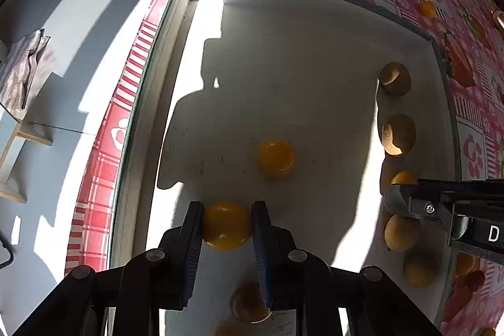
What's the length of the vector from the round yellow fruit at pixel (x=227, y=221) to the white tray at pixel (x=256, y=58) (m)? Leave out the unit.
=> 0.101
Would you mind estimating how wide the small orange fruit at pixel (x=276, y=157) is (m)? Leave out the unit.
=> 0.019
Identify the one closer to the camera: the white tray or the small orange fruit at pixel (x=276, y=157).
=> small orange fruit
